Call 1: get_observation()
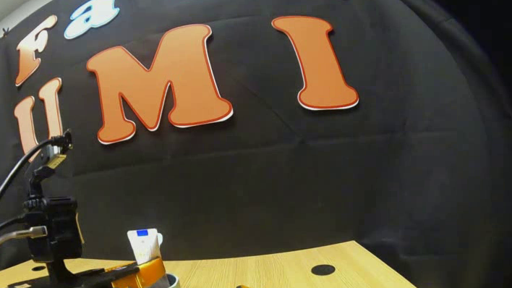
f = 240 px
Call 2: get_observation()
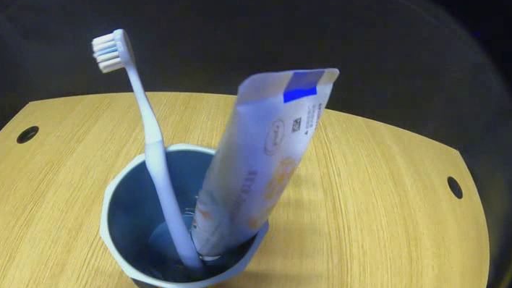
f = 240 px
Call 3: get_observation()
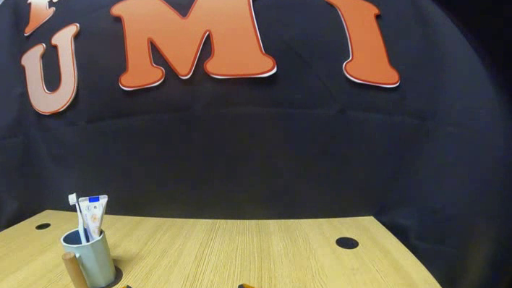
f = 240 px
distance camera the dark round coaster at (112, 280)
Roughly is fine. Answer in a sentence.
That's 263 millimetres.

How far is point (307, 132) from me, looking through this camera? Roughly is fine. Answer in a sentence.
I'd say 480 millimetres.

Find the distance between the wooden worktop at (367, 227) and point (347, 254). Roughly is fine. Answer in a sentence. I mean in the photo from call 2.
That's roughly 48 millimetres.

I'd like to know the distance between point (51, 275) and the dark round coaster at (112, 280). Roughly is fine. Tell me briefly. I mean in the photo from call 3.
Straight line: 147 millimetres.

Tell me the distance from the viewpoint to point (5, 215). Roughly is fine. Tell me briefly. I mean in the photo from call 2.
Around 144 millimetres.

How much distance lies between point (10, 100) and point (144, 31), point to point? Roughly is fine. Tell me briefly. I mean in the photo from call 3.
Roughly 542 millimetres in a straight line.

